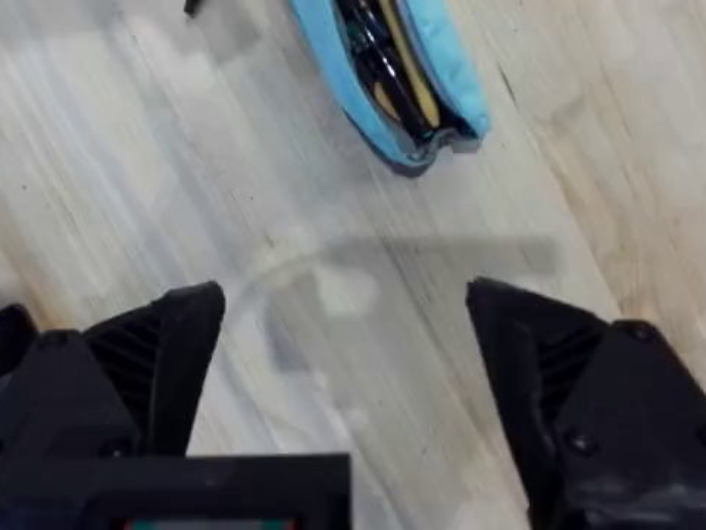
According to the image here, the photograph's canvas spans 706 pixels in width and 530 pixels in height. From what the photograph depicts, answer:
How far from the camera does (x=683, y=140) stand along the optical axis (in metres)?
0.396

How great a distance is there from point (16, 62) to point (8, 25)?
0.091 ft

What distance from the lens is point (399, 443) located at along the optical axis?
1.392ft

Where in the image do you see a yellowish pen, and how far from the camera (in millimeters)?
[412, 74], 338 millimeters

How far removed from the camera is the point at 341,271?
41.1cm

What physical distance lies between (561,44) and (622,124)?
7.3 centimetres

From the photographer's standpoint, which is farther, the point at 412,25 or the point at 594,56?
the point at 594,56

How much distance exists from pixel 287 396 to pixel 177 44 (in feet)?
0.919

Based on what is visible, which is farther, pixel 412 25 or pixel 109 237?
pixel 109 237

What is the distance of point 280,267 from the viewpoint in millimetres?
412

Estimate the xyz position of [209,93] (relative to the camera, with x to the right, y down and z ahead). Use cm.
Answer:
(-10.7, -12.9, 39.9)

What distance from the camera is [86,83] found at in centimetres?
40.0

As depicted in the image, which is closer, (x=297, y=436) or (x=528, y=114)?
(x=528, y=114)

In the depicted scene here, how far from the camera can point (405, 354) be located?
417 millimetres

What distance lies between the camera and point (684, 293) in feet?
1.337

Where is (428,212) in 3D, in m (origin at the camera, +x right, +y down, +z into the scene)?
(0.057, -0.039, 0.405)

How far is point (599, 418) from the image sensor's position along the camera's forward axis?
10.6cm

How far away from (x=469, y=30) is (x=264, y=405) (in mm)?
323
